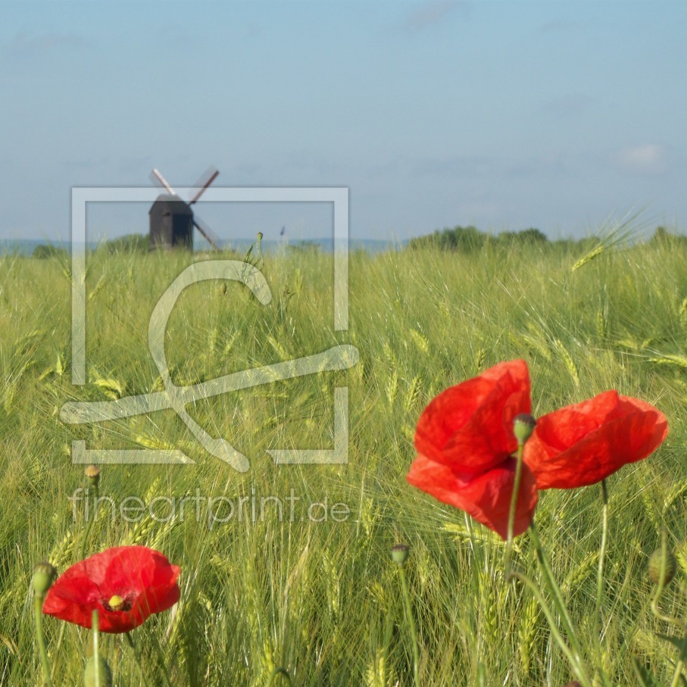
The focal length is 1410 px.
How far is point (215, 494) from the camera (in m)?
0.983
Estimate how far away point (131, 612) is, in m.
0.766
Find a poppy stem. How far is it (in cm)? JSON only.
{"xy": [562, 603], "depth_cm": 71.1}
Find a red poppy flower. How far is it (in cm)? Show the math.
Pixel: (477, 448)
Edge pixels: (475, 518), (479, 375)
Size in the image = √((479 − 475)² + (518 − 375)²) = 143 px
Actual size ≈ 7.2 cm
Depth = focal length × actual size / size in the image = 1410 × 7.2 / 143 = 71.0 cm
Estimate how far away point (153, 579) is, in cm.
76.9
